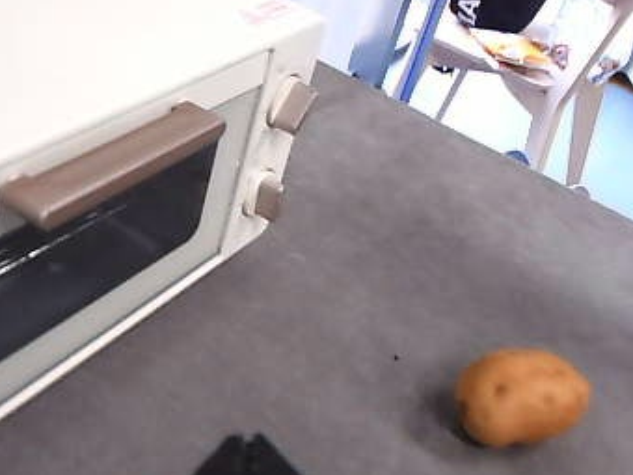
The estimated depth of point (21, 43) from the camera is 428 millimeters.
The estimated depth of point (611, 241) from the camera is 841 millimeters.
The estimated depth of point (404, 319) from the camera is 662 millimeters.
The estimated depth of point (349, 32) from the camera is 1672 millimeters.
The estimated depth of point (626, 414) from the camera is 645 millimeters.
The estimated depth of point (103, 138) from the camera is 403 millimeters.
